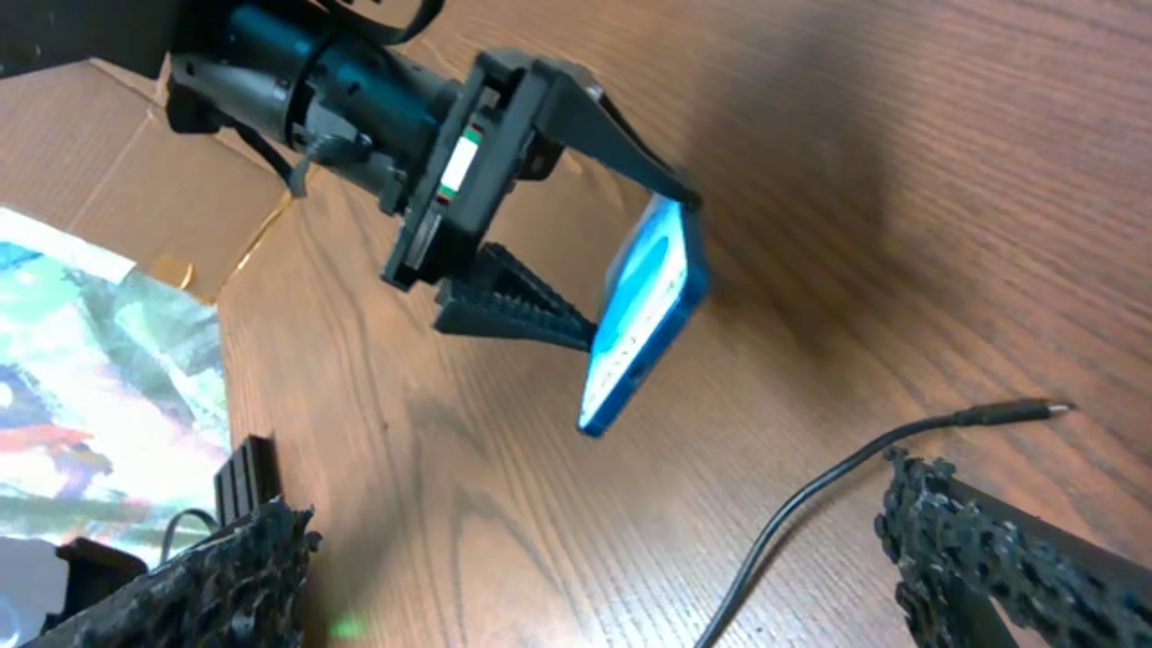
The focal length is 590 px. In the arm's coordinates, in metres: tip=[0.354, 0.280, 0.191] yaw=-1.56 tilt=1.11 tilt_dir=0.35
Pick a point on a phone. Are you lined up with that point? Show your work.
Phone: pixel (638, 326)
Spot straight below the gripper: (844, 633)
Error right in the image ≈ -0.016 m
Error up in the image ≈ 0.081 m
Image right, in the arm's axes = (cos(yaw), sin(yaw)) = (cos(-1.56), sin(-1.56)) = (0.011, -1.000)
Image up, in the arm's axes = (-sin(yaw), cos(yaw)) = (1.000, 0.011)
Move = error right × image right + error up × image up = -0.016 × (0.011, -1.000) + 0.081 × (1.000, 0.011) = (0.081, 0.017) m
Goal = tip + move = (0.354, 0.280) + (0.081, 0.017) = (0.435, 0.297) m
Length of the move = √(0.081² + 0.017²) = 0.083 m
Lined up (within 0.02 m)? 0.083 ≥ 0.02, so no
